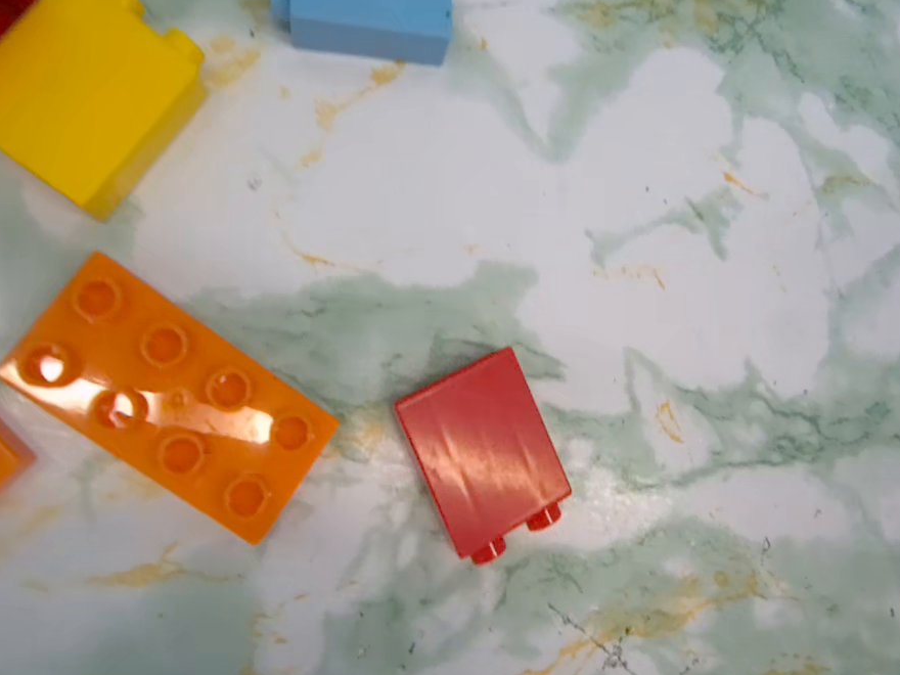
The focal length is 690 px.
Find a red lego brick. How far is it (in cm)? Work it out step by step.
Pixel: (480, 440)
Opposite edges: (451, 375), (517, 525)
Size in pixels = √((517 − 451)² + (525 − 375)²) = 164 px
True size ≈ 3.8 cm
Distance = focal length × true size / size in pixels = 690 × 3.8 / 164 = 16.0 cm
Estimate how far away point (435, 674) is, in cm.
17.4
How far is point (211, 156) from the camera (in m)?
0.167
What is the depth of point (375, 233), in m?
0.178
